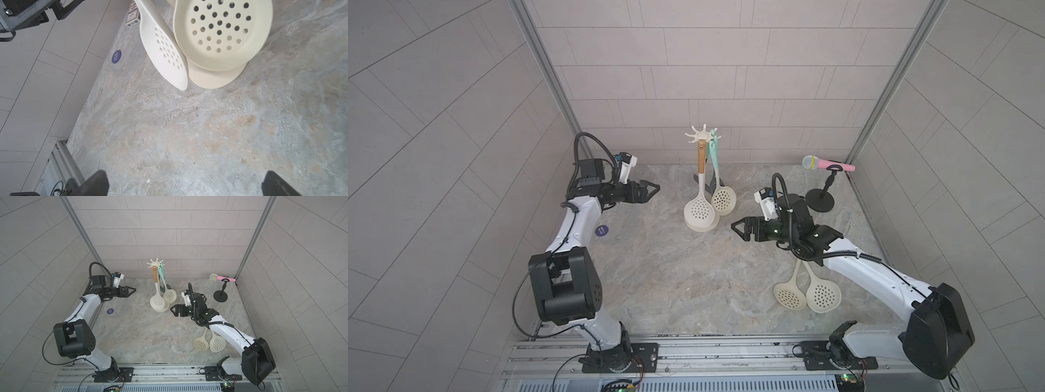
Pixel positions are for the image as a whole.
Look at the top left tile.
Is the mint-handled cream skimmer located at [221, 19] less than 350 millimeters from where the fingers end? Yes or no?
Yes

